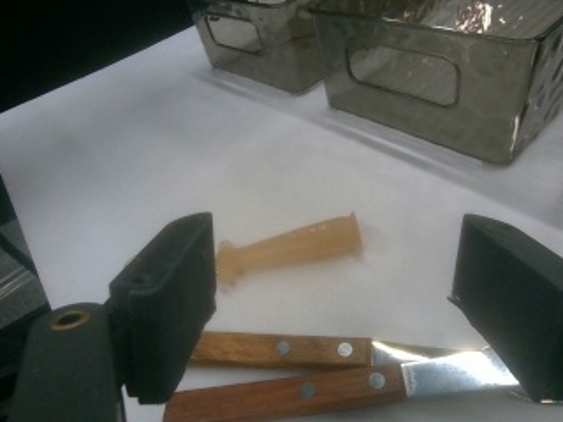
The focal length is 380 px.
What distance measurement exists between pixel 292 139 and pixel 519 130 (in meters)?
0.152

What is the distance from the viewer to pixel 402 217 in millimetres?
213

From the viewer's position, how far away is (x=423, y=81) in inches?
8.80

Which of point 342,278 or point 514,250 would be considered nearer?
point 514,250

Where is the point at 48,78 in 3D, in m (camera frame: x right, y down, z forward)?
(-0.642, -0.367, 1.083)

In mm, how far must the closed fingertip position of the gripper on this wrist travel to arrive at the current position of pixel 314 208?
123

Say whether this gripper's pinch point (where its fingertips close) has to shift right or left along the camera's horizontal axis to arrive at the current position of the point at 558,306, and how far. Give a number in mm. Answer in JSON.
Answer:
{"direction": "right", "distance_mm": 34}

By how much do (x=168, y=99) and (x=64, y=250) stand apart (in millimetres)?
194

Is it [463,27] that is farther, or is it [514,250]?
[463,27]

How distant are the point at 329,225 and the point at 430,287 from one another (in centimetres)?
6.0

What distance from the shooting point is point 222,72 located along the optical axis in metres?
0.408

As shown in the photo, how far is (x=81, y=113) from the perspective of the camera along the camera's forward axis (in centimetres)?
42.0

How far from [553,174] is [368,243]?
4.45 inches

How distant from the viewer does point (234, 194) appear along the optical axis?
26.3cm

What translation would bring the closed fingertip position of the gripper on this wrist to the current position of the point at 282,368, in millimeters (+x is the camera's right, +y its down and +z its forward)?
(-14, 60, 50)

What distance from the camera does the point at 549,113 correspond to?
0.735ft

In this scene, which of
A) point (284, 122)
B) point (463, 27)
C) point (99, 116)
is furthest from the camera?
point (99, 116)

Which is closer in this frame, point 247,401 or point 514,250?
point 514,250

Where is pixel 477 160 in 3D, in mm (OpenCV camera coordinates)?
(121, -31, 229)

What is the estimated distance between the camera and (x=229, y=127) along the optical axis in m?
0.327

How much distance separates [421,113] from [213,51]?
24.9 cm

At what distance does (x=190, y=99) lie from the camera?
38.2 centimetres

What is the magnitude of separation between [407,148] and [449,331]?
5.18 inches

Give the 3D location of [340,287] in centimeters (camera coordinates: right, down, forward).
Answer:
(3.0, 3.8, 19.1)

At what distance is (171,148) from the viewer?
325mm

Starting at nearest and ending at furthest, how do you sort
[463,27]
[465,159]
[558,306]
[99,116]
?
[558,306] < [465,159] < [463,27] < [99,116]

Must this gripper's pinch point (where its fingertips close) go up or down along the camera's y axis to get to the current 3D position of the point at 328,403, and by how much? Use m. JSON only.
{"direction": "down", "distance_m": 0.065}
